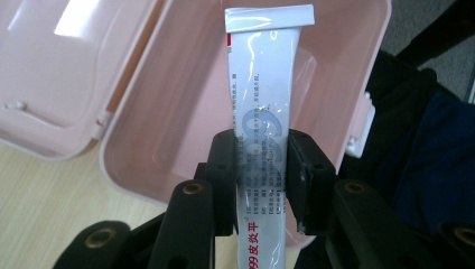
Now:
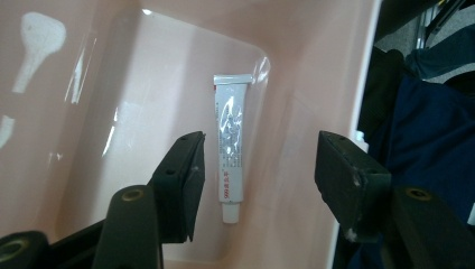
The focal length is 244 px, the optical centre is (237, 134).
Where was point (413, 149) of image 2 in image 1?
[435, 153]
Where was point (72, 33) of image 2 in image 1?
[189, 29]
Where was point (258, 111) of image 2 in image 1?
[302, 98]
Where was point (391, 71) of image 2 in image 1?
[422, 85]
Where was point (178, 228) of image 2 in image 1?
on the gripper
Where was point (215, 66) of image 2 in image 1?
hidden
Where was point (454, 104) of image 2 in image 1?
out of view
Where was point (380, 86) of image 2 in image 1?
[410, 97]
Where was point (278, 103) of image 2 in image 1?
[318, 92]
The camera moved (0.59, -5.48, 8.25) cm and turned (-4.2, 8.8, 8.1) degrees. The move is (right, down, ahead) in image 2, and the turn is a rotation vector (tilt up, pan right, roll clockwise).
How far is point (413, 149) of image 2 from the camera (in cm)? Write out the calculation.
In image 1: (435, 153)
Lens distortion: small
Without the rotation = (435, 153) rotated by (4.2, -8.8, -8.1) degrees = (379, 111)
Parallax in y = 111 - 149 = -38 px
Pixels from centre = 111 - 134 = -23 px
Depth = (focal length × move down - pixels from centre × move ahead) / parallax = (244 × (-5.48) - (-23) × 8.25) / (-38) = (-1337.12 - (-189.75)) / (-38) = -1147.37 / (-38) = 30.2 cm
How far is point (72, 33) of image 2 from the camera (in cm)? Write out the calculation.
In image 1: (189, 29)
Lens distortion: small
Without the rotation = (189, 29) rotated by (4.2, -8.8, -8.1) degrees = (129, 13)
Parallax in x = 129 - 72 = 57 px
Pixels from centre = 129 - 237 = -108 px
Depth = (focal length × move right - pixels from centre × move ahead) / parallax = (244 × 0.59 - (-108) × 8.25) / 57 = (143.96 - (-891)) / 57 = 1034.96 / 57 = 18.2 cm
